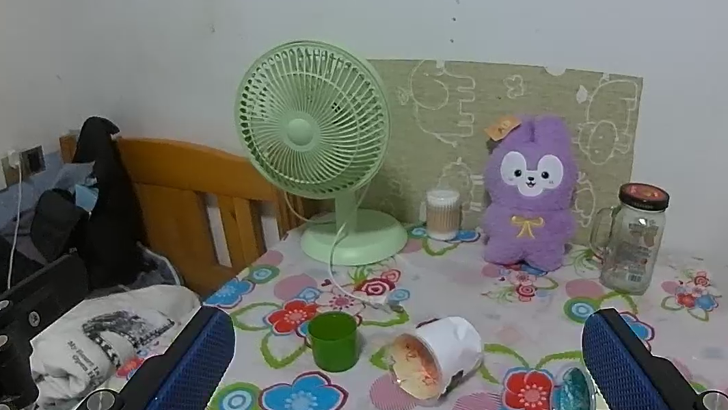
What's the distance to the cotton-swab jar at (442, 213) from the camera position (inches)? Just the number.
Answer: 26.7
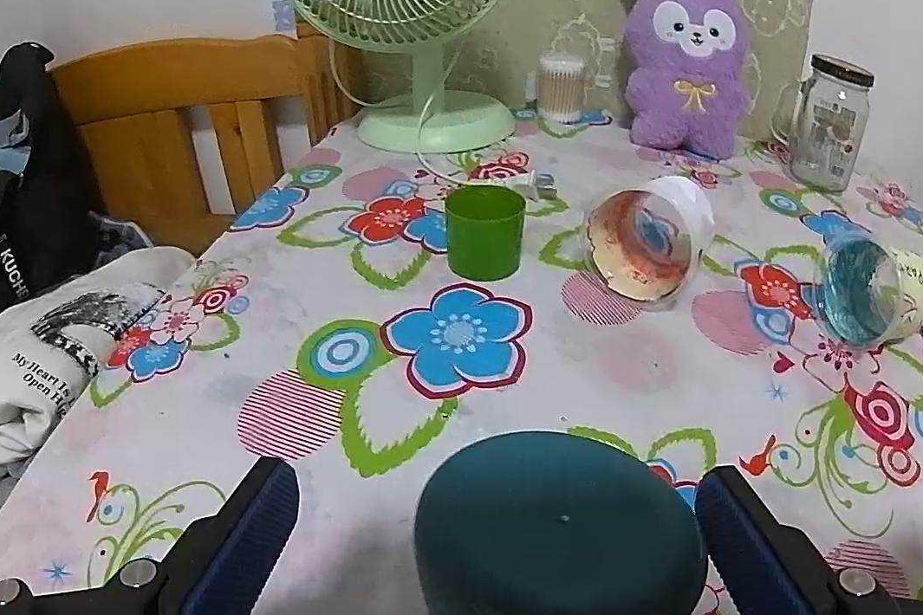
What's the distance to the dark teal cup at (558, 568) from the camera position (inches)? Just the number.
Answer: 3.6
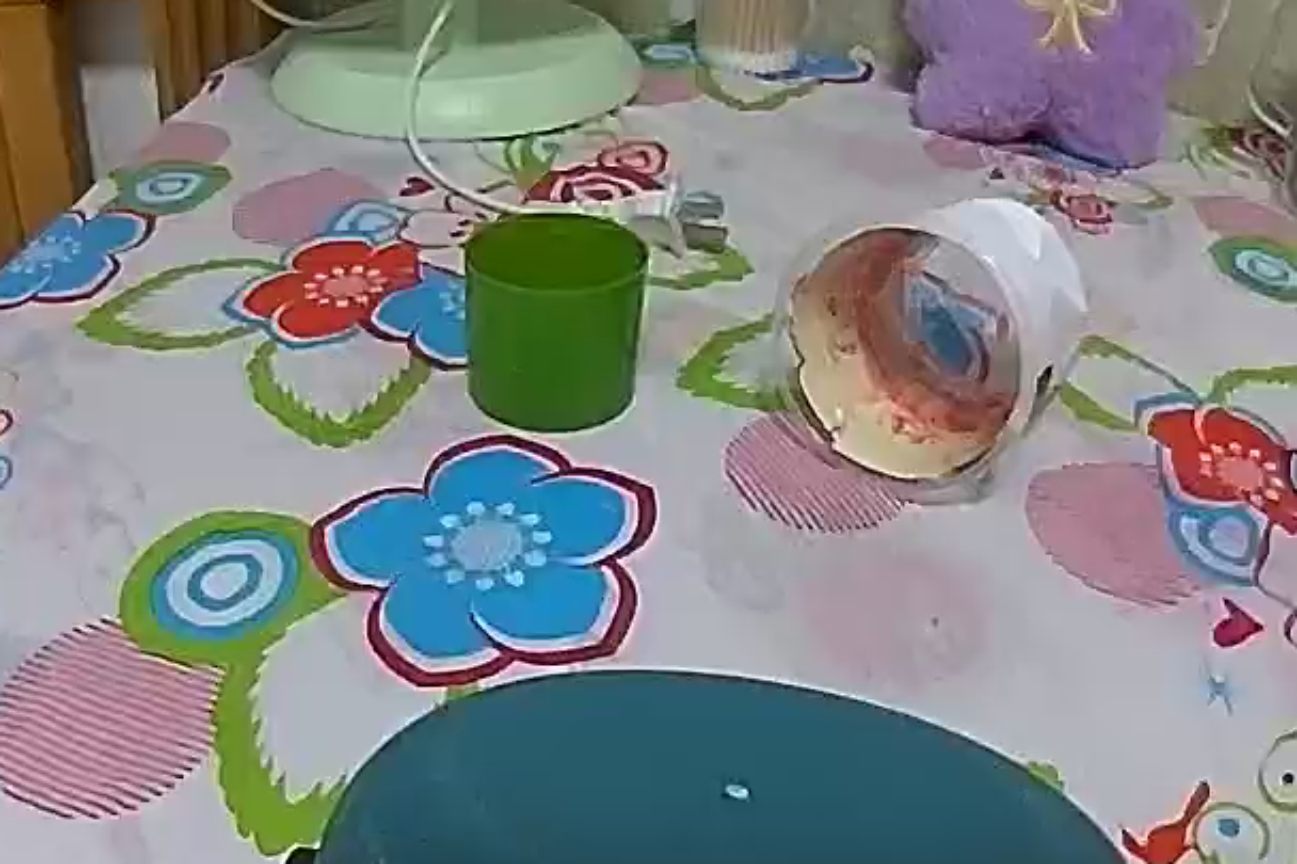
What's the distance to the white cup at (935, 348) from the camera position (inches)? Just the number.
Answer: 16.1
